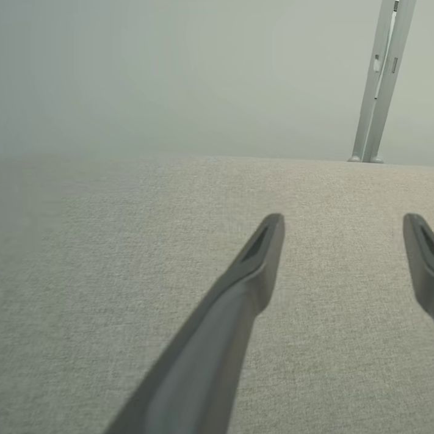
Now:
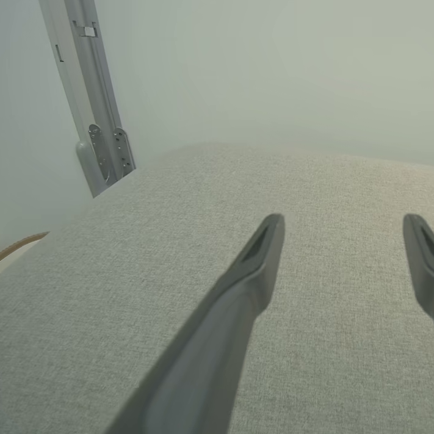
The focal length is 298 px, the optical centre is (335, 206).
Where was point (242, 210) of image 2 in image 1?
[20, 262]
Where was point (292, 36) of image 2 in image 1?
[139, 11]
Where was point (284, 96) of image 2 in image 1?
[143, 86]
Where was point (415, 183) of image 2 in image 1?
[287, 186]
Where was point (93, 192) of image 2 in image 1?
out of view
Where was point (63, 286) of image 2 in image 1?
out of view
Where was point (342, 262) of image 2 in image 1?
[157, 324]
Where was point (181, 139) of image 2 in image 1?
[14, 148]
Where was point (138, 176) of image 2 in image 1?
out of view
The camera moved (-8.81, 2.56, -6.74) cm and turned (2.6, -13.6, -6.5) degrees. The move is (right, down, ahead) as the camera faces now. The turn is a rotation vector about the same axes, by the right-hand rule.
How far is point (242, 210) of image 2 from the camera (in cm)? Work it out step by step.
Match in image 1: (20, 262)
Lens distortion: too large to triangulate
Depth by eye: about 34.1 cm
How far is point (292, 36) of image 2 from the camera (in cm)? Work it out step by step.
Match in image 1: (139, 11)
Lens distortion: too large to triangulate
Depth by eye: about 69.9 cm
